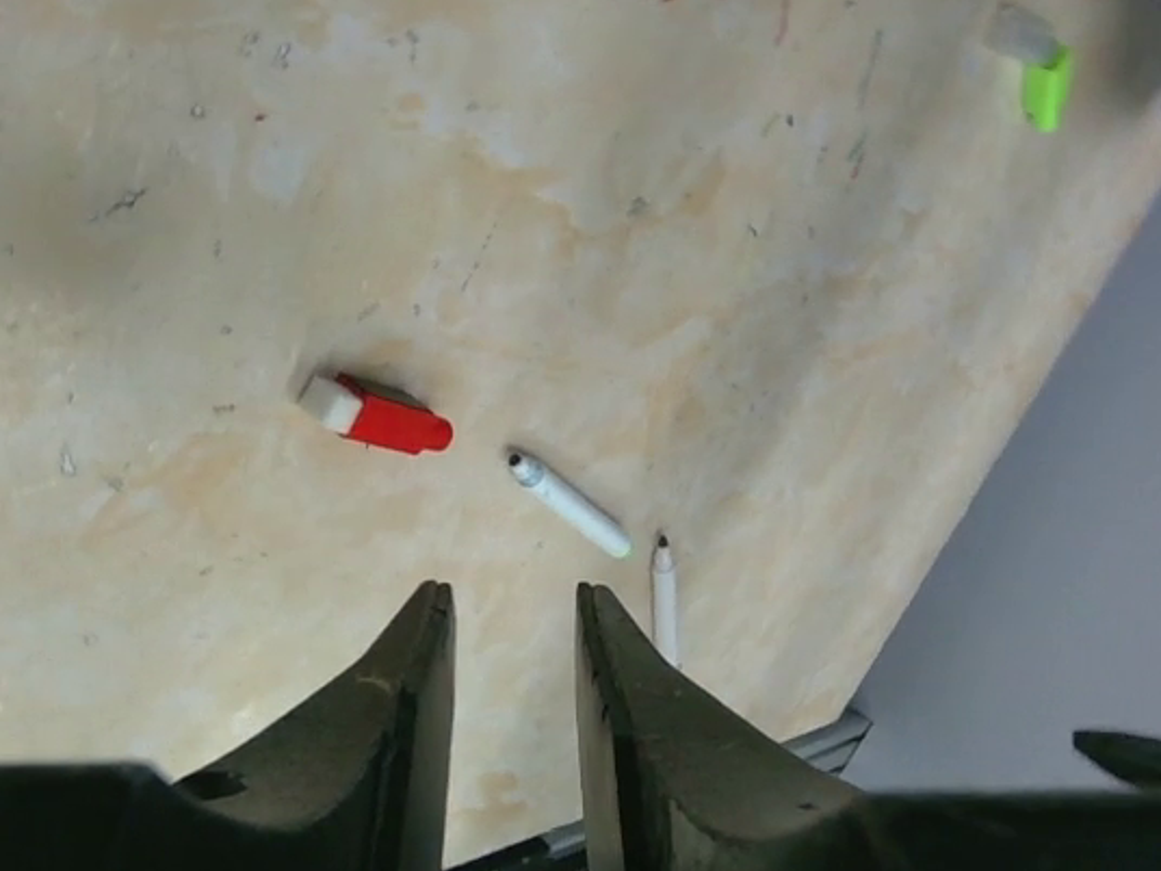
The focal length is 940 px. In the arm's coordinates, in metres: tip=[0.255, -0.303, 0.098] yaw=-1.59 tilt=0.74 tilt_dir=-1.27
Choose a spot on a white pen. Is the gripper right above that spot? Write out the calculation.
White pen: pixel (542, 482)
Spot straight below the gripper: (253, 369)
Gap right in the picture ≈ 0.079 m
Gap up in the picture ≈ -0.068 m
Picture right, in the arm's axes = (cos(yaw), sin(yaw)) = (cos(-1.59), sin(-1.59)) = (-0.019, -1.000)
Picture up, in the arm's axes = (-sin(yaw), cos(yaw)) = (1.000, -0.019)
Move = gap right × picture right + gap up × picture up = 0.079 × (-0.019, -1.000) + (-0.068) × (1.000, -0.019) = (-0.070, -0.078) m
Target = tip + move = (0.255, -0.303) + (-0.070, -0.078) = (0.185, -0.381) m
Distance to move = √((-0.070)² + (-0.078)²) = 0.105 m
Lined up (within 0.02 m)? 0.105 ≥ 0.02, so no
